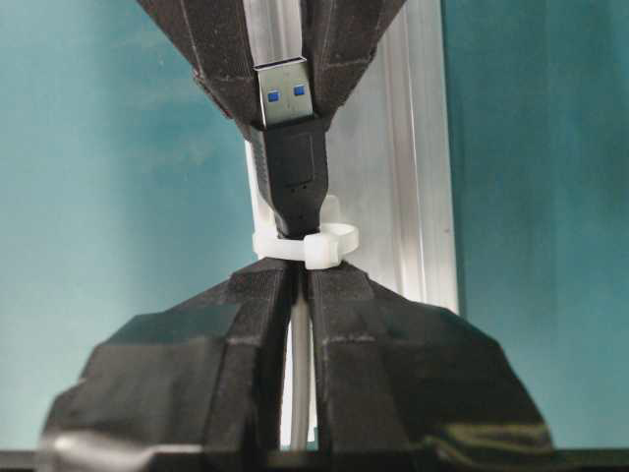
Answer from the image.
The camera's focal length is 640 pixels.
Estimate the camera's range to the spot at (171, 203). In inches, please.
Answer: 8.3 inches
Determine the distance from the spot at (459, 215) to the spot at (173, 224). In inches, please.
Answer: 3.8 inches
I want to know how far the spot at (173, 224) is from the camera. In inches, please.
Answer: 8.4 inches
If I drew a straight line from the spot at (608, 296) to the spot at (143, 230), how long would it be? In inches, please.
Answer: 6.5 inches
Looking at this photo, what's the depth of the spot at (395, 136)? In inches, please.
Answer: 7.5 inches
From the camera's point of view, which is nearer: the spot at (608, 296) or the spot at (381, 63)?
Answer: The spot at (381, 63)
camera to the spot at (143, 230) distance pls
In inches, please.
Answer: 8.3 inches
